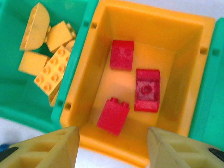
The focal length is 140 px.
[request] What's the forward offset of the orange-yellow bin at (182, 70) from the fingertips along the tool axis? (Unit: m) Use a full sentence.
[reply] The forward offset of the orange-yellow bin at (182, 70) from the gripper's fingertips along the gripper's axis is 0.079 meters.
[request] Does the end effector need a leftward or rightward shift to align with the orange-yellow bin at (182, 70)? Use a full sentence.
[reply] From the hand's current position, the orange-yellow bin at (182, 70) is to the right.
